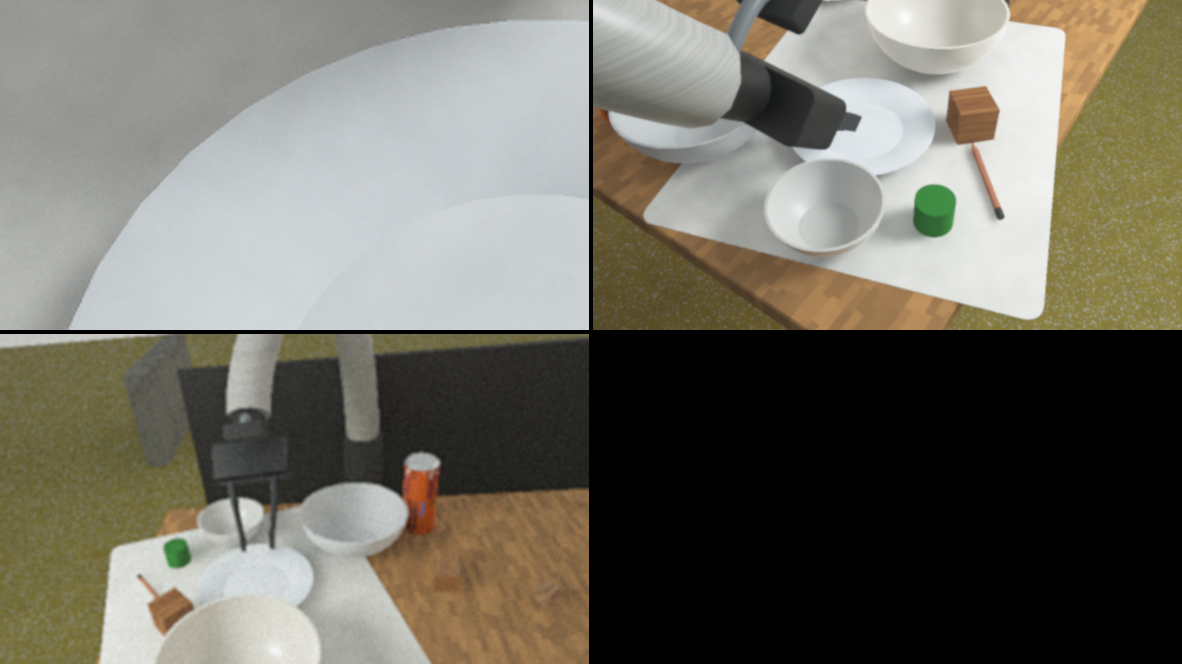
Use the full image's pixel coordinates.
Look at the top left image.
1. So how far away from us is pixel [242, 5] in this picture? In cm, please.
29.2
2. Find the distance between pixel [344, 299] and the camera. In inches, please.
9.2
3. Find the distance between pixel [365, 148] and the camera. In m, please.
0.246
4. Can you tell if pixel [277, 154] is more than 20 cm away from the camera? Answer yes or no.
yes
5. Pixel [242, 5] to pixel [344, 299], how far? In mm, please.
91
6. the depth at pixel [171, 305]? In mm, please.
229
